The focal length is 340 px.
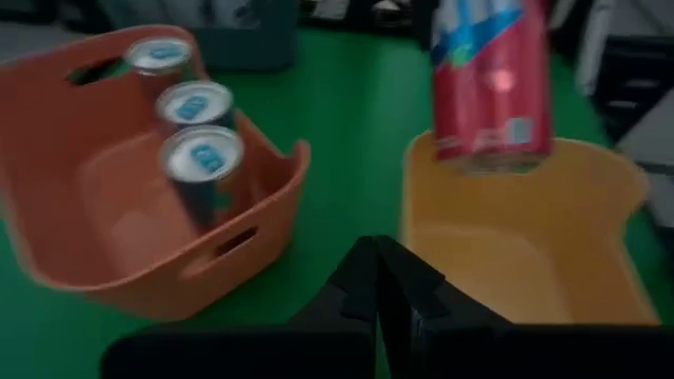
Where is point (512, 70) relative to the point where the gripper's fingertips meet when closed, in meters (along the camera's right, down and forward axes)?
(0.081, -0.084, 0.069)

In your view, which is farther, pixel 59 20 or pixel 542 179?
pixel 59 20

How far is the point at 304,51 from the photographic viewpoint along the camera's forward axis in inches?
22.15

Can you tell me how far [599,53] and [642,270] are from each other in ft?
1.218

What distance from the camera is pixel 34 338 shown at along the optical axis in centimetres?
27.2

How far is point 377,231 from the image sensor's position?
1.158ft

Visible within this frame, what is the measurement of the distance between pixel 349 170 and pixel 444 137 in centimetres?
21.2

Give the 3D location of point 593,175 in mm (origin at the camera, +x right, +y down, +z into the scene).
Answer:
(218, -15, 290)

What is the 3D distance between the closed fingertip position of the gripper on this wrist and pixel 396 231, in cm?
25.0

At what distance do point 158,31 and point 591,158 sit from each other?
430 mm

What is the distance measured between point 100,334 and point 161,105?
0.193m

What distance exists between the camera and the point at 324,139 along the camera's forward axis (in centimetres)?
43.4

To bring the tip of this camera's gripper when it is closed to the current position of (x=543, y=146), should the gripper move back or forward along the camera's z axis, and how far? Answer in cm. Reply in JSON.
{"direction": "forward", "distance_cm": 7.4}

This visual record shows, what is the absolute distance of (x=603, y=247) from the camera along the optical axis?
0.281m

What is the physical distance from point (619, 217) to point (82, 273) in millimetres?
424

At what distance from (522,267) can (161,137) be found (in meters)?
0.430

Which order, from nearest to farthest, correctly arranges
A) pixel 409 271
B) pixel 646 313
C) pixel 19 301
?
pixel 409 271 < pixel 646 313 < pixel 19 301

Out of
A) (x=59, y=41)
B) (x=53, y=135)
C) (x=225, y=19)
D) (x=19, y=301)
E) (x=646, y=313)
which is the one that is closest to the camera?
(x=646, y=313)

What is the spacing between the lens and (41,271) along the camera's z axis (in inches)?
7.67

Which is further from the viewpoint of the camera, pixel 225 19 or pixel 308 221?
pixel 225 19

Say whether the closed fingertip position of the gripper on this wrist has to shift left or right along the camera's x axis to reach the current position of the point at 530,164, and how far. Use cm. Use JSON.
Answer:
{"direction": "right", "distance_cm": 10.2}

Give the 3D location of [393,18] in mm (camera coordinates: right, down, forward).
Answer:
(98, -317, 616)

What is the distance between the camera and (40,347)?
267 mm

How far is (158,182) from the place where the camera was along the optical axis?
0.373 metres

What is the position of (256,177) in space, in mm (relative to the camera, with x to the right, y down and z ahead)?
(-86, -16, 353)

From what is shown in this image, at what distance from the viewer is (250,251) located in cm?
26.4

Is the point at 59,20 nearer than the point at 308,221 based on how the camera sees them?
No
